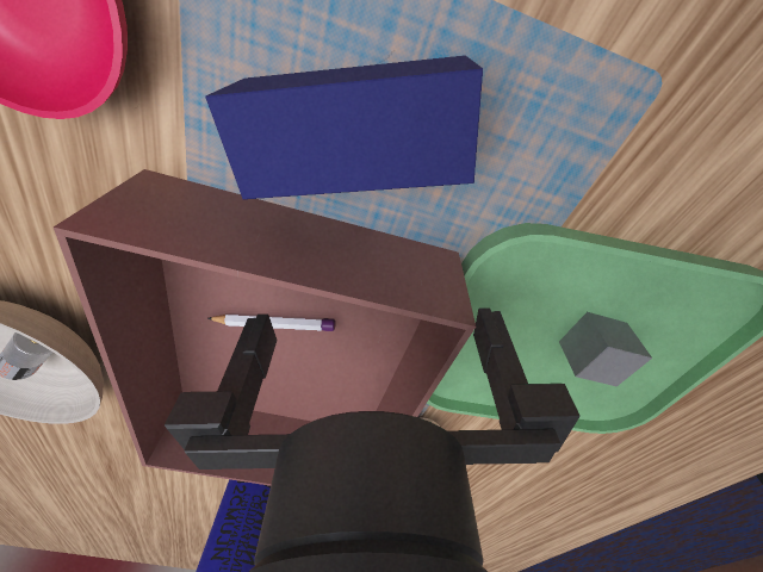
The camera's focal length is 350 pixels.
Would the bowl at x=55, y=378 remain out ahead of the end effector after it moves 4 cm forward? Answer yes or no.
Yes.
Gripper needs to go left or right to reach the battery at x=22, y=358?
Left.
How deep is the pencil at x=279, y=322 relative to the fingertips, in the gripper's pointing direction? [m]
0.054 m.
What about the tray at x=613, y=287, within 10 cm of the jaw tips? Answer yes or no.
No.
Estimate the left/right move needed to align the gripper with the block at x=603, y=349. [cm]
14.1 cm to the right.
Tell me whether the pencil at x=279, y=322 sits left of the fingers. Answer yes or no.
Yes.
